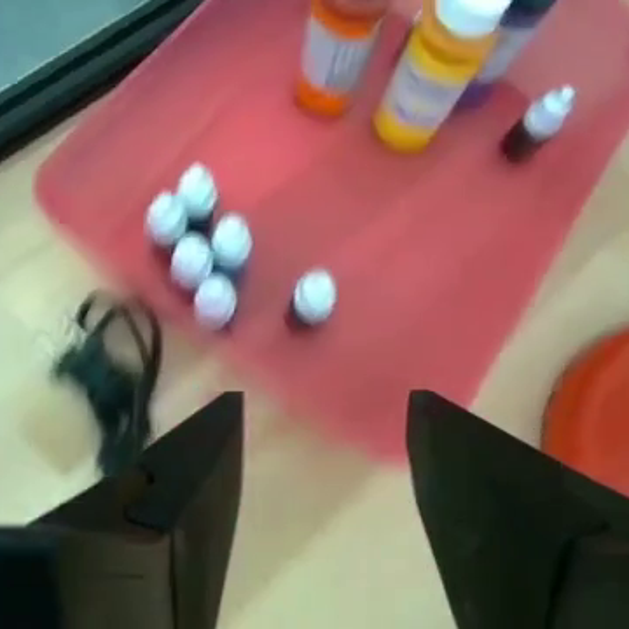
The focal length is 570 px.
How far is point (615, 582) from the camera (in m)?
0.052
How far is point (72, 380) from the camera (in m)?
0.257
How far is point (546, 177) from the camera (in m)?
0.322
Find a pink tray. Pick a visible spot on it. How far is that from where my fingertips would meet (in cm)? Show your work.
Where the fingertips would meet: pixel (312, 418), depth ~ 11.0 cm
Pink tray: pixel (430, 352), depth ~ 28.2 cm
Forward = object depth - fingertip depth = 28.2 - 11.0 = 17.2 cm
Right of the fingertips ~ 7.5 cm
Down from the fingertips ~ -0.3 cm
Distance = sqrt(forward**2 + right**2 + down**2) = sqrt(17.2**2 + 7.5**2 + (-0.3)**2) = 18.8 cm
